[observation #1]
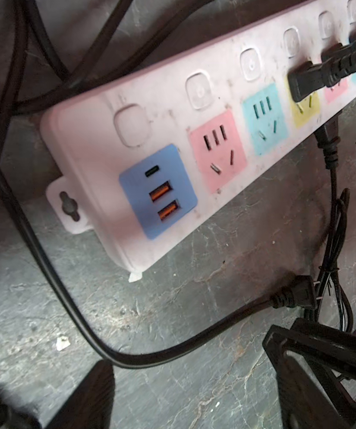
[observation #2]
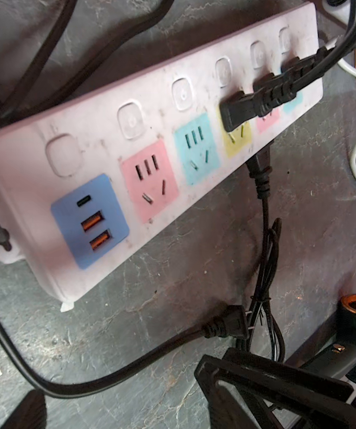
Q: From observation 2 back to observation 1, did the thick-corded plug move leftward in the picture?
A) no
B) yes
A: A
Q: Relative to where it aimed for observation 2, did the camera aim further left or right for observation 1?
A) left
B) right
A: A
